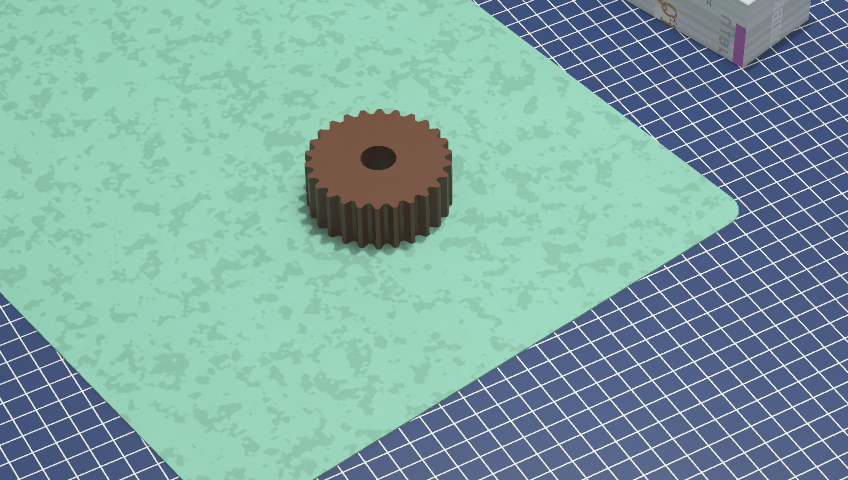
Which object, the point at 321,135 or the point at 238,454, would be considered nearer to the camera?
the point at 238,454

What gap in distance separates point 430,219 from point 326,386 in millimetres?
98

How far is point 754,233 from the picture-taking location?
3.426 ft

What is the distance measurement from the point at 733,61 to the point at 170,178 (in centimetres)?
25.4

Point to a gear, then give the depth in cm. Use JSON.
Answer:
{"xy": [378, 178], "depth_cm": 103.6}

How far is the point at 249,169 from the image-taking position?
1.075 m

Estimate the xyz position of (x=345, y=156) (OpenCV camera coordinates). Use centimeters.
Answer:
(-3.2, -3.4, 104.6)

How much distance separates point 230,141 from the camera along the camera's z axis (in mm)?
1088

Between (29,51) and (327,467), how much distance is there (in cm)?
28.2

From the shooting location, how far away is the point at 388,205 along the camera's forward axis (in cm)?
102.6

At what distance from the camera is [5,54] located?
1132mm

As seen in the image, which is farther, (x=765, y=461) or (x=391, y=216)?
(x=391, y=216)

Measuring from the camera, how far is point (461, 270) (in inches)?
40.56

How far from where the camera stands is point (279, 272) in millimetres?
1031

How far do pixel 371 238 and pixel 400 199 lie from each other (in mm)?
23

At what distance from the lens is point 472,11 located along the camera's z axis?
114.8 centimetres

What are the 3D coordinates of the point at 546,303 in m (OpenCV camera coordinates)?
(0.049, 0.025, 1.016)

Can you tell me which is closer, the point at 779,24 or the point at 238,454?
the point at 238,454
